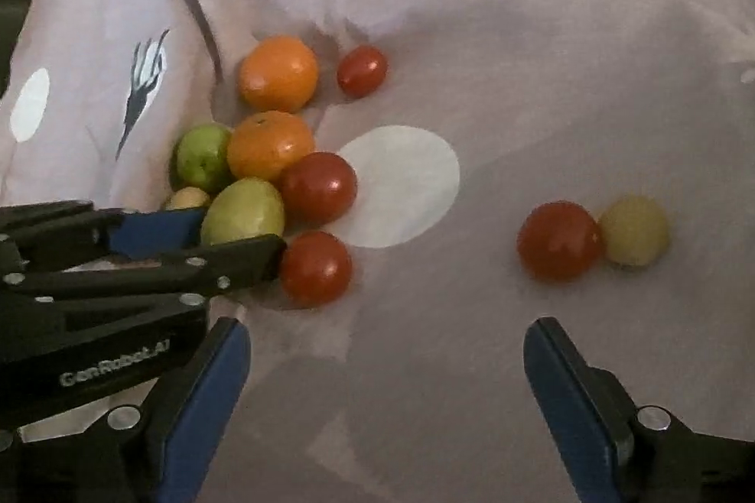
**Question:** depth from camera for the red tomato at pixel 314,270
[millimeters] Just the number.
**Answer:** 170

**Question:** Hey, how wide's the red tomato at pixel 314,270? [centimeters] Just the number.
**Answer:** 2.8

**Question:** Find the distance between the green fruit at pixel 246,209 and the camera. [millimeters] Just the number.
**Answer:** 185

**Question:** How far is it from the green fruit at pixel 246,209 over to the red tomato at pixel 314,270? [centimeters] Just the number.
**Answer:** 4.1

